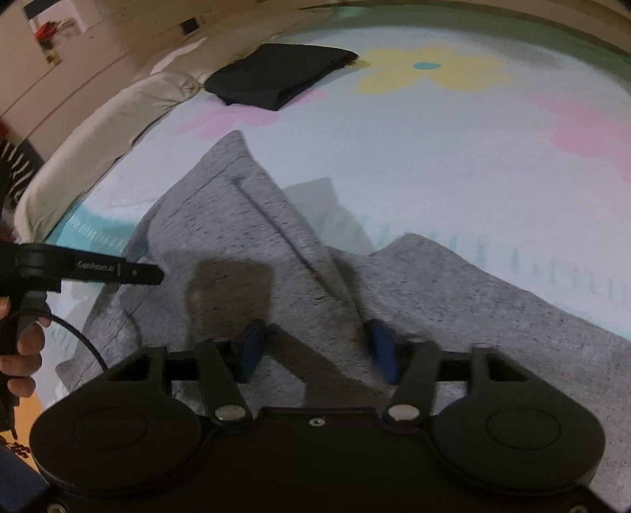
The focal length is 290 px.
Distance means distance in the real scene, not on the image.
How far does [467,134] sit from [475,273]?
19.7 cm

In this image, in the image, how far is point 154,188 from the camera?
0.358m

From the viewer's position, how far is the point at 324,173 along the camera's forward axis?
284 millimetres

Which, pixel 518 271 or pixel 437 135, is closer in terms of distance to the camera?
pixel 518 271

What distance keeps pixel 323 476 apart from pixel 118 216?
1.380 feet

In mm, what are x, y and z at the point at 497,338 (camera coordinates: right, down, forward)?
(94, 41, 135)

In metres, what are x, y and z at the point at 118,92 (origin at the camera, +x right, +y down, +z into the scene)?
(-0.653, -0.540, 0.661)

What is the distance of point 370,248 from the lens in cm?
21.8

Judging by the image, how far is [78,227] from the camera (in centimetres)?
37.0

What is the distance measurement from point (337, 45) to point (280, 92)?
320 mm

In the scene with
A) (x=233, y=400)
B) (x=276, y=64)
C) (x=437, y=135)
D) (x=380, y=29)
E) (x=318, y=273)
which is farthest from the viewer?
(x=380, y=29)

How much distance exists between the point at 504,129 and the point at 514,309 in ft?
0.797

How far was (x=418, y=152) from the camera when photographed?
272 mm

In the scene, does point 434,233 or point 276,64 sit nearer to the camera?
point 434,233

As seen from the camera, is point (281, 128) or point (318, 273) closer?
point (318, 273)

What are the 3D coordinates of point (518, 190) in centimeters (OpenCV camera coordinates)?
(17.6, -6.4, 21.8)

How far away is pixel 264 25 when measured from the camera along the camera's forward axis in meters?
0.707

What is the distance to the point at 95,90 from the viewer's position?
59.1 centimetres

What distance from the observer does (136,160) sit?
45.1cm

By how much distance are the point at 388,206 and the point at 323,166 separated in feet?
0.291

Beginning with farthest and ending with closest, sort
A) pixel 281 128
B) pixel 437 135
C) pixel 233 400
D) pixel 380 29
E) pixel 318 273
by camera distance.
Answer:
pixel 380 29
pixel 281 128
pixel 437 135
pixel 318 273
pixel 233 400

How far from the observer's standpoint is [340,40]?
584mm

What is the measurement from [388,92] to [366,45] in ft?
0.949
